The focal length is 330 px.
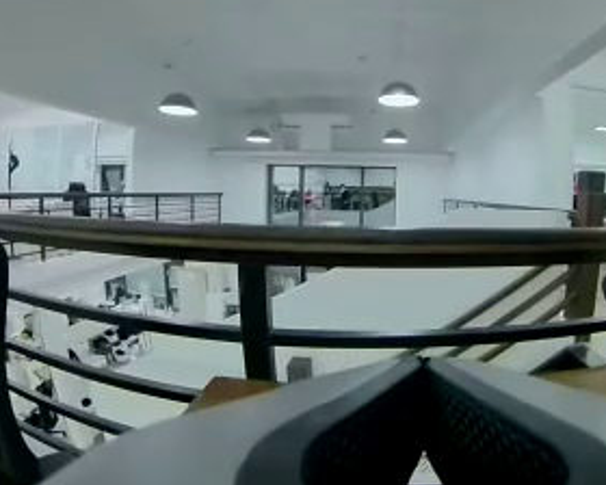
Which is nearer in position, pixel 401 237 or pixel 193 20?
pixel 401 237

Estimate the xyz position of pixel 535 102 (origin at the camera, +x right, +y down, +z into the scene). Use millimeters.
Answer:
(2324, -1452, 2562)

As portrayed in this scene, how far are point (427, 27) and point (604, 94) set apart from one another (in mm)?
2314

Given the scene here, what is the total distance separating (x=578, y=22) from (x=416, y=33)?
247.7 cm

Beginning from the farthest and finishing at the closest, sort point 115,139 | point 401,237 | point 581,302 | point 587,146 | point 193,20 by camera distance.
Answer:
point 115,139
point 193,20
point 587,146
point 581,302
point 401,237

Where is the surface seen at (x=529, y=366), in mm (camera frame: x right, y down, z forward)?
(1479, 925, 1825)

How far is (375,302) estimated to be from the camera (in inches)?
82.98

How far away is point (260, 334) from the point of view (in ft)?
2.322

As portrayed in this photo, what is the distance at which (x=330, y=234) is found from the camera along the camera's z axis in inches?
24.84

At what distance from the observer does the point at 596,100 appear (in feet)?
7.602

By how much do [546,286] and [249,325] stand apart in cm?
205.6

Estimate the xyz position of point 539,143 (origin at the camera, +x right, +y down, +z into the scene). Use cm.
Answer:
(232.2, -98.2, 256.1)

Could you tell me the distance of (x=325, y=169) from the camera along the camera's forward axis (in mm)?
6188

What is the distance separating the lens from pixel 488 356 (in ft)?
6.257

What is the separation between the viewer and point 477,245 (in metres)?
0.559

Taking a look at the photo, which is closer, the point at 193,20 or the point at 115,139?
the point at 193,20

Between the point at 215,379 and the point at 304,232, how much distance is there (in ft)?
1.088

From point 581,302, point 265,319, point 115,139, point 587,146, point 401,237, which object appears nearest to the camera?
point 401,237

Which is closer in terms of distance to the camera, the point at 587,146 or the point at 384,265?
the point at 384,265

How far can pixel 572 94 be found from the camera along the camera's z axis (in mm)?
2251

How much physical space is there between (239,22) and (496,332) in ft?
14.896

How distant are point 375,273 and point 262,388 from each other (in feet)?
5.362

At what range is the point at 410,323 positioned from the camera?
2.048 m
